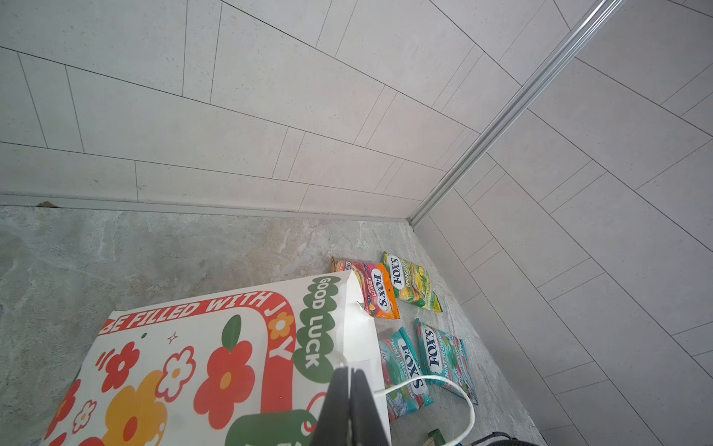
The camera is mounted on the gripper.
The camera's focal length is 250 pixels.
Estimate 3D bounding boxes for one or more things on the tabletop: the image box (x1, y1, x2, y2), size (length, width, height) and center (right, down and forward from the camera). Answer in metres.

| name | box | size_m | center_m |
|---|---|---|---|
| Fox's candy packet | [332, 257, 400, 319] | [0.160, 0.118, 0.028] | [0.023, 0.143, 0.571] |

